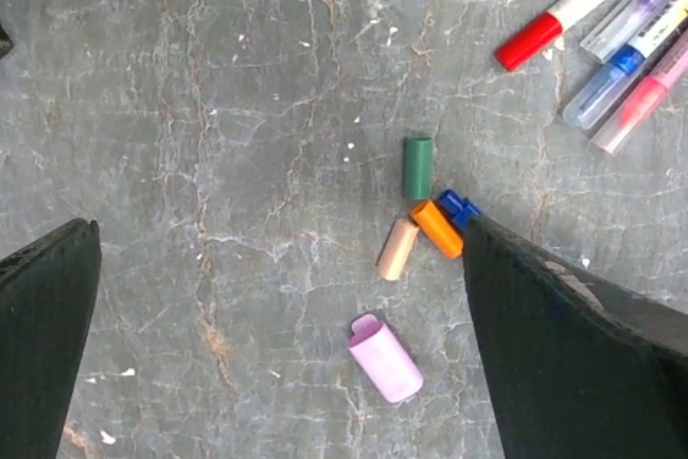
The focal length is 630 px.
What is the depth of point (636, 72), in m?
0.29
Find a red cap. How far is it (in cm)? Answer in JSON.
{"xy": [543, 31], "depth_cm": 28.5}
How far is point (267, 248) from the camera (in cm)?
33.3
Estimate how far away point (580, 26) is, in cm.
29.2
